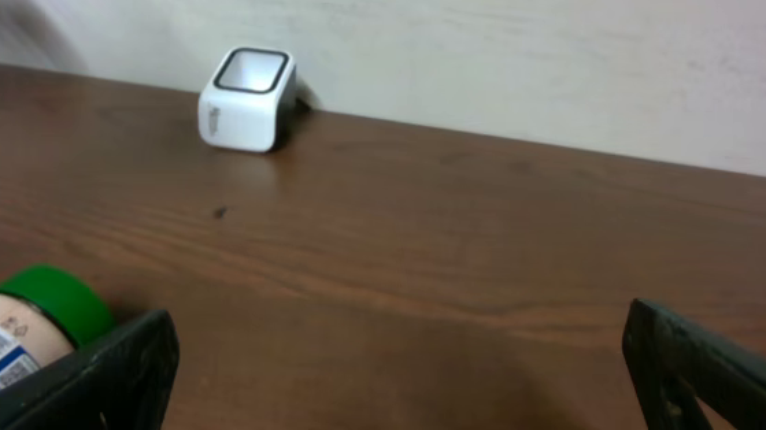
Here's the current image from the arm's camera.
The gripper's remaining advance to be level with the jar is 0.096 meters.
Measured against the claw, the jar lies left.
